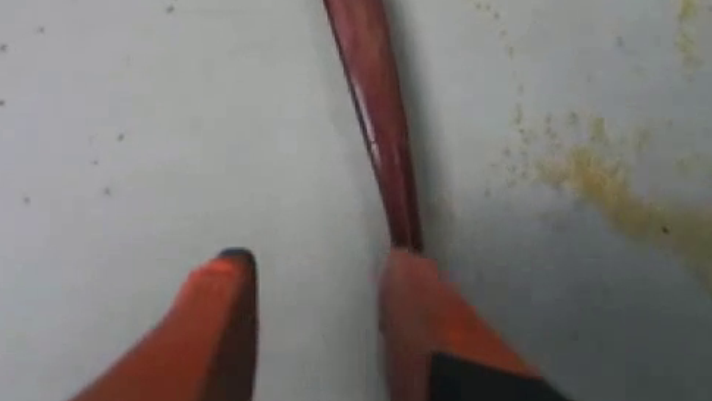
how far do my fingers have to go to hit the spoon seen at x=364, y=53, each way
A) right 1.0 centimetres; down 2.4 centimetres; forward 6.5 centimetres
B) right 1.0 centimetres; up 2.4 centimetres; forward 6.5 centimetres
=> B
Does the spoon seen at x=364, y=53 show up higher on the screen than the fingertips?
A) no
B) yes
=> B
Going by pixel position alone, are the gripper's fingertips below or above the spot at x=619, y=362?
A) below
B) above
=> B
